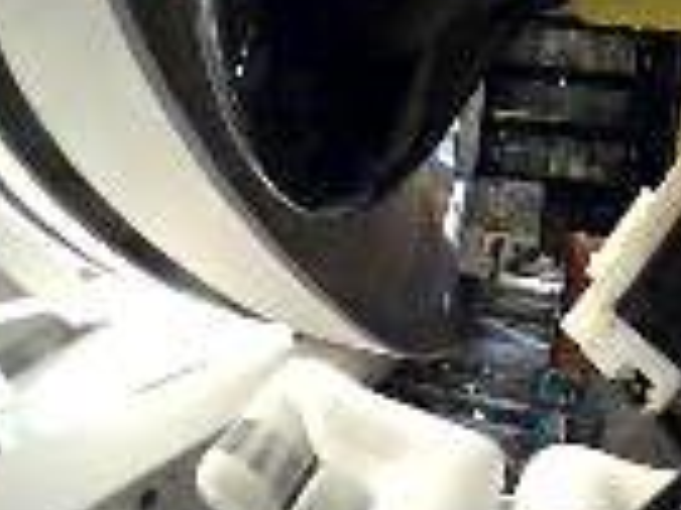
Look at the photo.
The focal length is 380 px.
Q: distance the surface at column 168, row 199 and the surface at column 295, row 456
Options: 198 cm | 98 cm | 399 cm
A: 198 cm
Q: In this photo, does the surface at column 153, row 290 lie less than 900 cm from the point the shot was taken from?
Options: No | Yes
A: Yes
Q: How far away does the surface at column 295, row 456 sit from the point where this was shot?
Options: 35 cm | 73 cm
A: 35 cm
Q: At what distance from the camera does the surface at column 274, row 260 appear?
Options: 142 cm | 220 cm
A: 220 cm
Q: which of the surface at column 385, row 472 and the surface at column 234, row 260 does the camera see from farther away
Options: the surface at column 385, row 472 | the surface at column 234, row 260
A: the surface at column 234, row 260
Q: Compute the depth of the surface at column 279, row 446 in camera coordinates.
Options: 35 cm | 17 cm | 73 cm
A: 35 cm
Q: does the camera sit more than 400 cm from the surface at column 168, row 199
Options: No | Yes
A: No
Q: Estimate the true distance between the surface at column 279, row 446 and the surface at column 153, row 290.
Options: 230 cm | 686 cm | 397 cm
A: 397 cm
